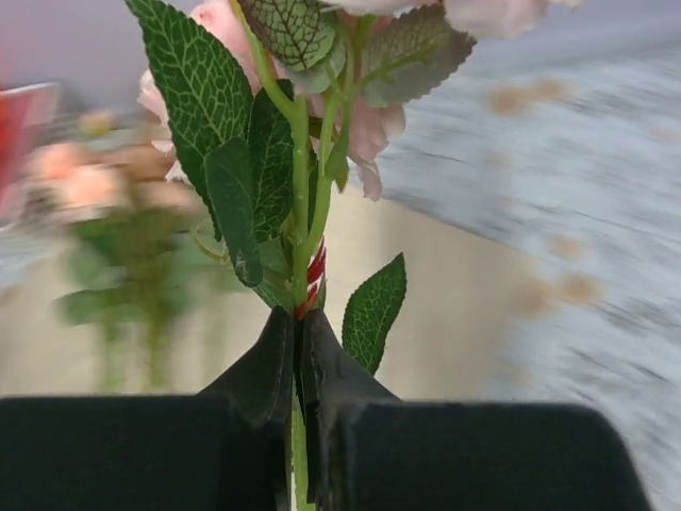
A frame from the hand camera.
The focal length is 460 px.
pixel column 80, row 350 or pixel column 343, row 98 nearer camera: pixel column 343, row 98
pixel column 623, row 85 camera distance: 44 cm
dist pixel column 623, row 85 to pixel column 3, row 198: 66 cm
